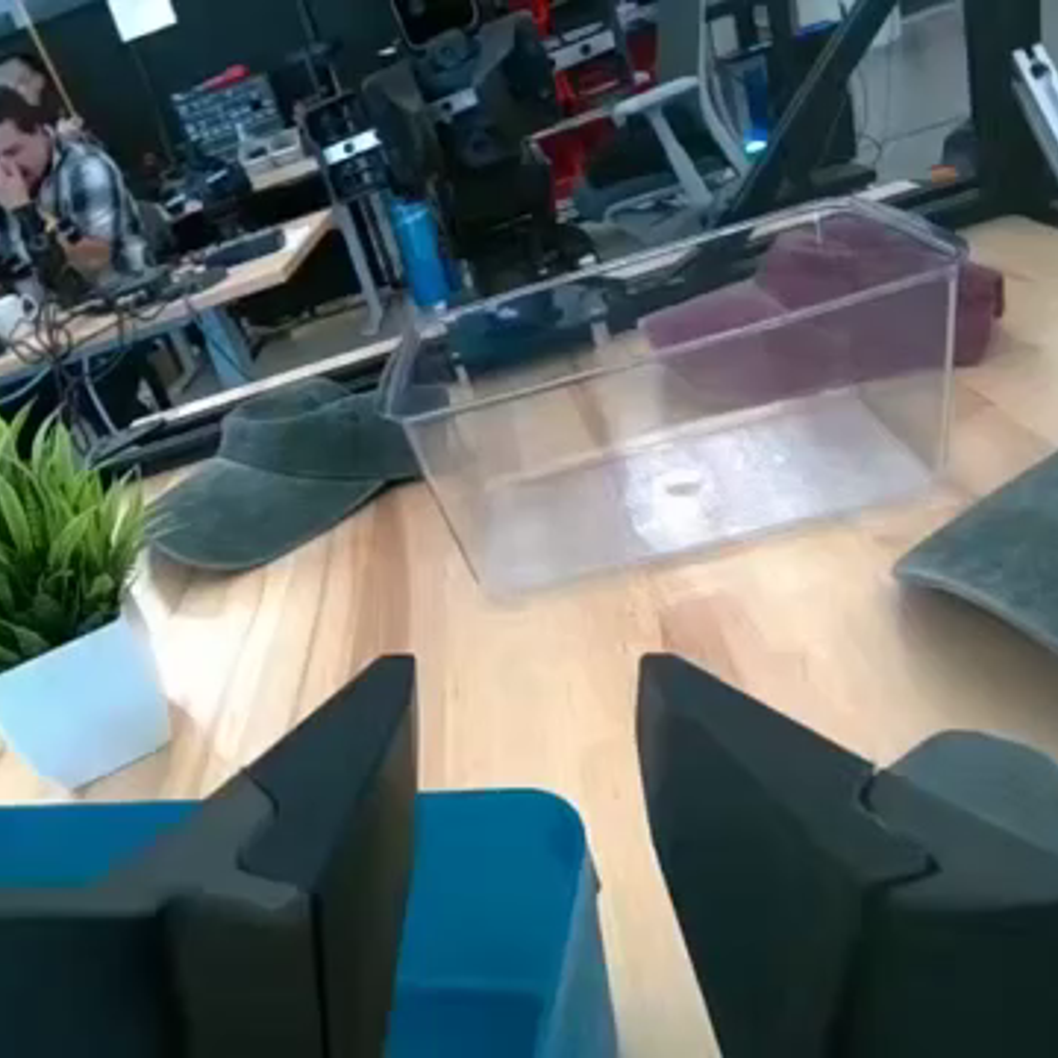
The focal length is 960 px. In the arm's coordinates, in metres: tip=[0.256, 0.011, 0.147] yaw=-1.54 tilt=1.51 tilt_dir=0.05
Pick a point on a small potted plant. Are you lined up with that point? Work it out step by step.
Small potted plant: at (13, 545)
Spot straight below the gripper: below the image
Gap right in the image ≈ -0.200 m
Gap up in the image ≈ 0.247 m
Image right, in the arm's axes = (cos(yaw), sin(yaw)) = (cos(-1.54), sin(-1.54)) = (0.031, -1.000)
Image up, in the arm's axes = (-sin(yaw), cos(yaw)) = (1.000, 0.031)
Move = gap right × image right + gap up × image up = -0.200 × (0.031, -1.000) + 0.247 × (1.000, 0.031) = (0.241, 0.208) m
Target = tip + move = (0.256, 0.011) + (0.241, 0.208) = (0.497, 0.219) m
Length of the move = √(0.241² + 0.208²) = 0.318 m
Lined up (within 0.02 m)? 0.318 ≥ 0.02, so no
